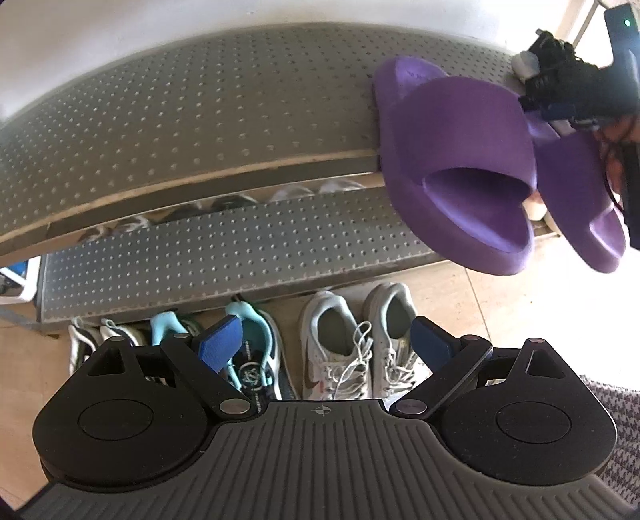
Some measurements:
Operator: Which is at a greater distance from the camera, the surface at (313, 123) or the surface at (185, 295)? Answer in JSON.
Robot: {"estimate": "surface at (185, 295)"}
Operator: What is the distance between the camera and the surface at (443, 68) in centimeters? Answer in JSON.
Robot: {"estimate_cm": 31.4}
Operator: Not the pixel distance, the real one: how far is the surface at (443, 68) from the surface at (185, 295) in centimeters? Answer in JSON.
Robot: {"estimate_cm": 49.3}
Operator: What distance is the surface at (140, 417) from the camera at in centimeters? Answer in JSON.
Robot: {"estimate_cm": 5.1}
